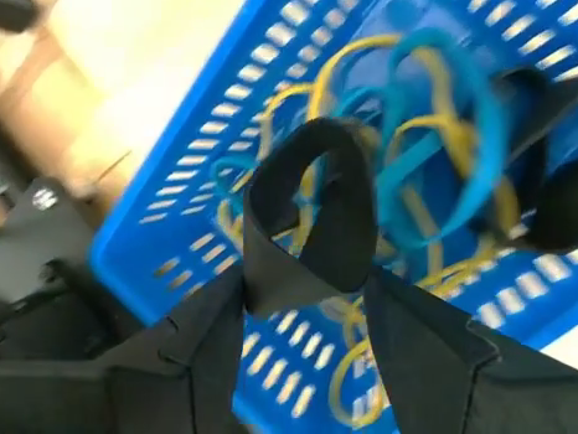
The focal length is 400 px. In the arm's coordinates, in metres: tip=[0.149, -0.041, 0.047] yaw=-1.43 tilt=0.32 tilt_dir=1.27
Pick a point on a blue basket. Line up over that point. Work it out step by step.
Blue basket: at (576, 31)
Going straight down, the gripper lands at: (303, 284)
Gap right in the picture ≈ 0.064 m
Gap up in the picture ≈ 0.066 m
Picture right, in the arm's axes = (cos(yaw), sin(yaw)) = (cos(-1.43), sin(-1.43)) = (0.140, -0.990)
Picture up, in the arm's axes = (-sin(yaw), cos(yaw)) = (0.990, 0.140)
Move = gap right * picture right + gap up * picture up = 0.064 * (0.140, -0.990) + 0.066 * (0.990, 0.140) = (0.074, -0.054) m
Goal = tip + move = (0.149, -0.041) + (0.074, -0.054) = (0.223, -0.095) m
Distance to move = sqrt(0.074^2 + (-0.054)^2) = 0.092 m
Lined up to begin with (within 0.02 m)? 0.092 >= 0.02, so no
